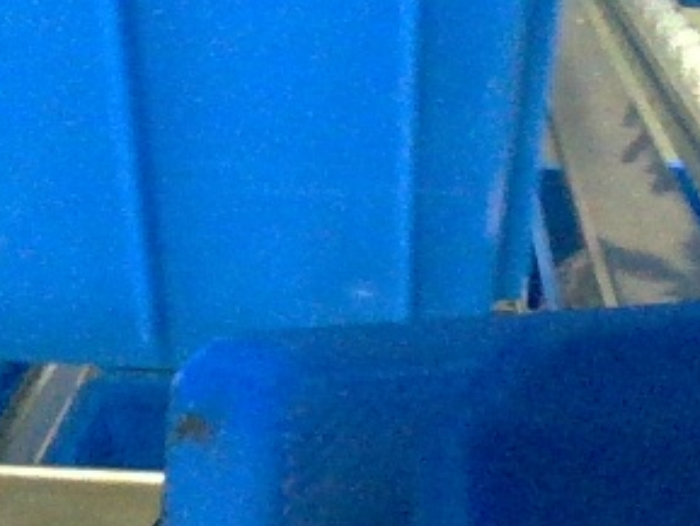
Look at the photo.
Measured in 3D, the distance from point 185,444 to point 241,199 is 16.6 cm.
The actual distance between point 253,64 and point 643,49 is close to 44.7 cm.
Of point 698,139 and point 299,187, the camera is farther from point 698,139.
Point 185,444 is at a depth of 7.3 cm.
